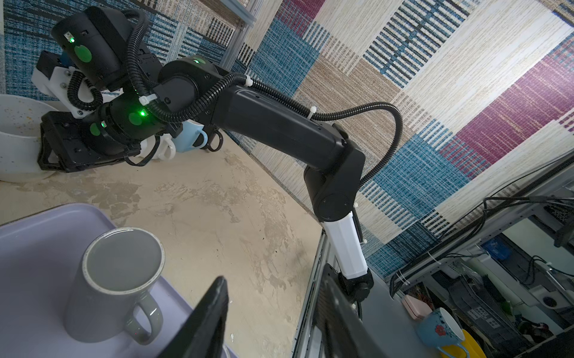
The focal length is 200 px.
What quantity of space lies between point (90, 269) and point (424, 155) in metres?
0.812

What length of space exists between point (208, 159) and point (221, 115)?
42.3cm

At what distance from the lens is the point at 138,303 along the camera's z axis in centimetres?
22.4

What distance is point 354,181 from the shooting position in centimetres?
29.1

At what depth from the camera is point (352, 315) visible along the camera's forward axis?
68 millimetres

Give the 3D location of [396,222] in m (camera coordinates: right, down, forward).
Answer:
(0.438, 0.167, 0.725)

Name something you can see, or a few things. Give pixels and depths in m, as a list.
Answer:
- grey mug (118,279): 0.206 m

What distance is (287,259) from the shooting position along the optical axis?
54.0 cm

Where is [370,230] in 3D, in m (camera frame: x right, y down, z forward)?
(0.364, 0.207, 0.766)

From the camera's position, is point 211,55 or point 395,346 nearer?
point 395,346

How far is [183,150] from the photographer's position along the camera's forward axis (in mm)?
580

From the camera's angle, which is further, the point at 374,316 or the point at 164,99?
the point at 374,316

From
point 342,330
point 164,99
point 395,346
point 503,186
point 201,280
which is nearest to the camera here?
point 342,330

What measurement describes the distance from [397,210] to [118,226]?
31.39 inches

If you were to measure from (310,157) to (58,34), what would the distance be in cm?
30.0

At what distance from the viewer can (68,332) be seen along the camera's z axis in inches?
9.23

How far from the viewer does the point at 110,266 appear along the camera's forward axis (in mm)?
209

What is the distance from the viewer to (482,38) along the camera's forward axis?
0.537 m
